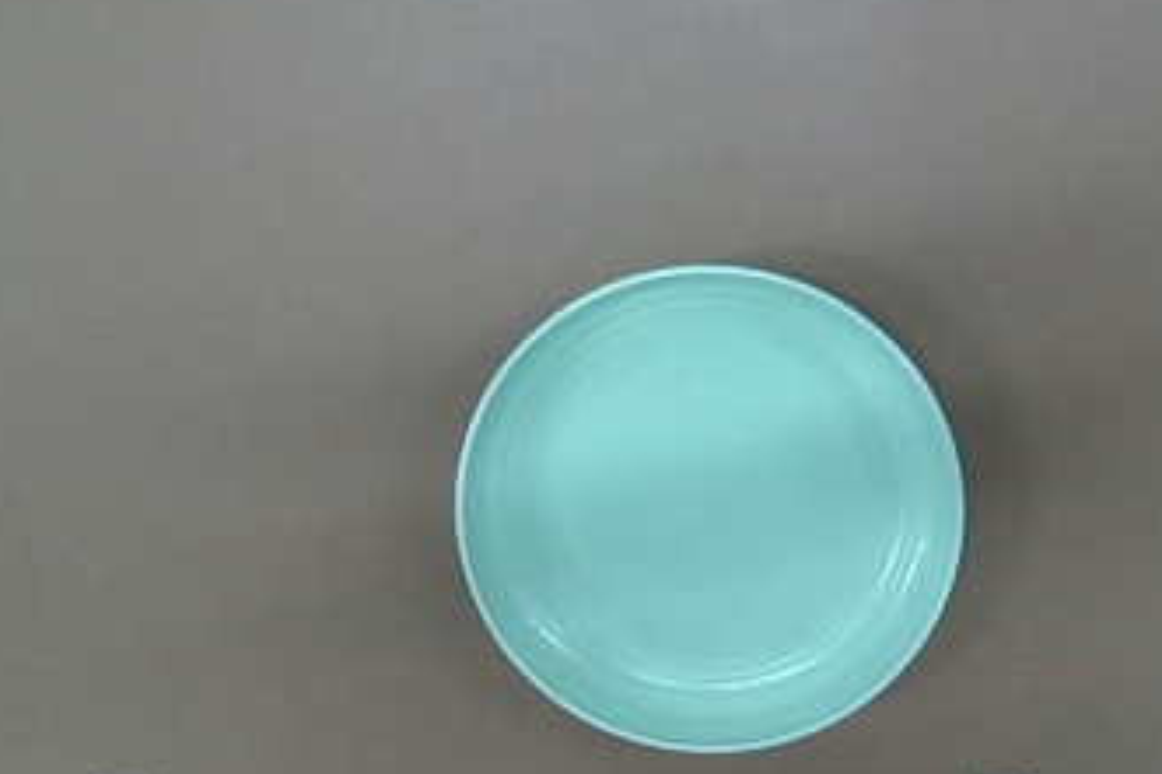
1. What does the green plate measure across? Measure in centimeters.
19.7cm
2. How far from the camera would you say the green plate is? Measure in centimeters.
54.8cm
